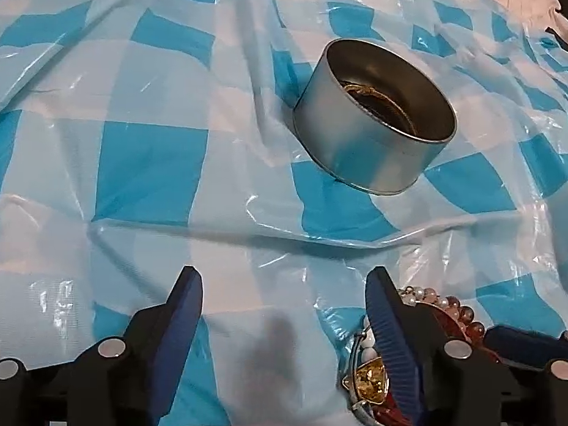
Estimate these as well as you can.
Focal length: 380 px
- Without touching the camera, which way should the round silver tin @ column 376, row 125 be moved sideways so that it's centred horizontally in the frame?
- Left
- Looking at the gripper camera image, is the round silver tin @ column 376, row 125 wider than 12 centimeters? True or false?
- False
